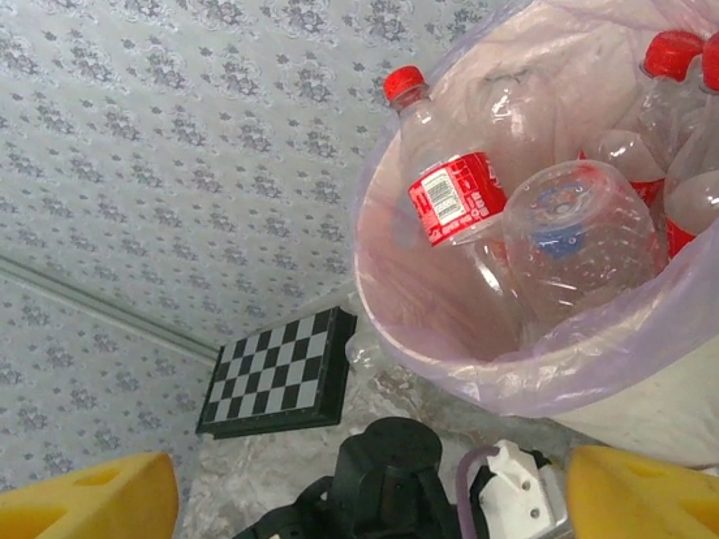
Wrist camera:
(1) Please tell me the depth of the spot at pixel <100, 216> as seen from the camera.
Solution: 818 mm
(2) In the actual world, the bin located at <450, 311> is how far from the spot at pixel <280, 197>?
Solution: 485 mm
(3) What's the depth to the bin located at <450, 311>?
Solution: 329 mm
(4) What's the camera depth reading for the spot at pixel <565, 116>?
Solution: 364 mm
